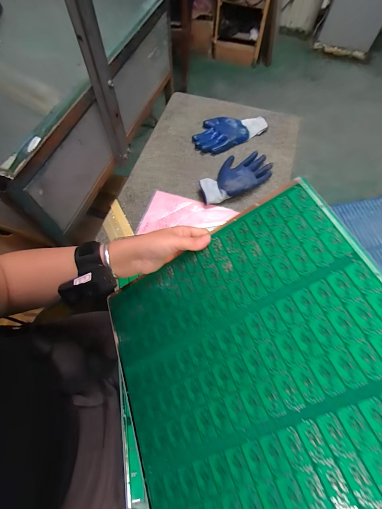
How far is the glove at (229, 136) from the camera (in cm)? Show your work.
Endpoints: (194, 146), (264, 118)
Physical span ≈ 22.2 cm
Span in pixels = √((264 - 194)² + (146 - 118)²) = 75 px
Focal length ≈ 250 px
Distance = focal length · physical span / span in pixels = 250 · 22.2 / 75 = 74.0 cm
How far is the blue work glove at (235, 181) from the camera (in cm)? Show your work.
Endpoints: (201, 194), (272, 164)
Physical span ≈ 20.1 cm
Span in pixels = √((272 - 201)² + (194 - 164)²) = 77 px
Distance = focal length · physical span / span in pixels = 250 · 20.1 / 77 = 65.3 cm
